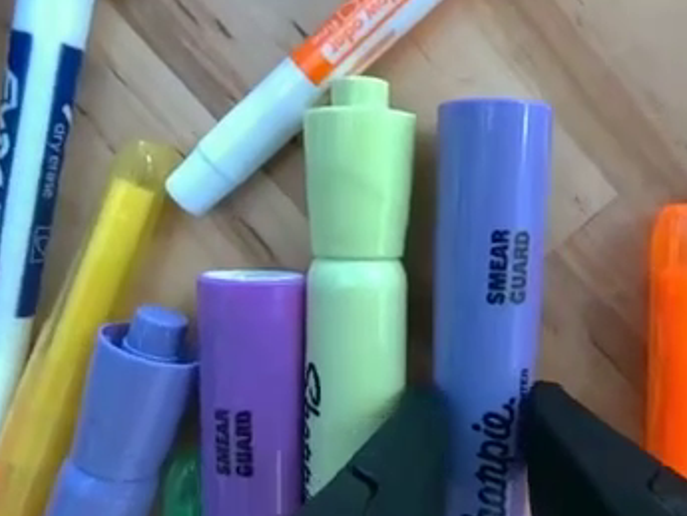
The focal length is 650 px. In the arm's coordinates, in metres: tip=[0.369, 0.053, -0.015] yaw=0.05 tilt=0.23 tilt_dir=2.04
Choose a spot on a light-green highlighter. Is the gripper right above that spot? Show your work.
Light-green highlighter: at (357, 279)
Where the gripper would land: (490, 409)
Gap right in the picture ≈ -0.017 m
Gap up in the picture ≈ 0.025 m
Picture right, in the arm's axes = (cos(yaw), sin(yaw)) = (cos(0.05), sin(0.05)) = (0.999, 0.050)
Picture up, in the arm's axes = (-sin(yaw), cos(yaw)) = (-0.050, 0.999)
Move = gap right × picture right + gap up × picture up = -0.017 × (0.999, 0.050) + 0.025 × (-0.050, 0.999) = (-0.018, 0.024) m
New position = tip + move = (0.369, 0.053) + (-0.018, 0.024) = (0.351, 0.077) m
Distance to move = √((-0.018)² + 0.024²) = 0.030 m
Lined up (within 0.02 m)? 0.030 ≥ 0.02, so no
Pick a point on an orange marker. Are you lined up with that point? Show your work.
Orange marker: at (680, 339)
Where the gripper would land: (490, 409)
Gap right in the picture ≈ 0.026 m
Gap up in the picture ≈ 0.016 m
Picture right, in the arm's axes = (cos(yaw), sin(yaw)) = (cos(0.05), sin(0.05)) = (0.999, 0.050)
Picture up, in the arm's axes = (-sin(yaw), cos(yaw)) = (-0.050, 0.999)
Move = gap right × picture right + gap up × picture up = 0.026 × (0.999, 0.050) + 0.016 × (-0.050, 0.999) = (0.025, 0.017) m
New position = tip + move = (0.369, 0.053) + (0.025, 0.017) = (0.394, 0.070) m
Distance to move = √(0.025² + 0.017²) = 0.030 m
Lined up (within 0.02 m)? 0.030 ≥ 0.02, so no
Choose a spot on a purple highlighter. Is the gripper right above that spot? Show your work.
Purple highlighter: at (490, 259)
Where the gripper would land: (490, 409)
Gap right in the picture ≈ -0.001 m
Gap up in the picture ≈ 0.027 m
Picture right, in the arm's axes = (cos(yaw), sin(yaw)) = (cos(0.05), sin(0.05)) = (0.999, 0.050)
Picture up, in the arm's axes = (-sin(yaw), cos(yaw)) = (-0.050, 0.999)
Move = gap right × picture right + gap up × picture up = -0.001 × (0.999, 0.050) + 0.027 × (-0.050, 0.999) = (-0.002, 0.027) m
New position = tip + move = (0.369, 0.053) + (-0.002, 0.027) = (0.367, 0.080) m
Distance to move = √((-0.002)² + 0.027²) = 0.027 m
Lined up (within 0.02 m)? 0.027 ≥ 0.02, so no
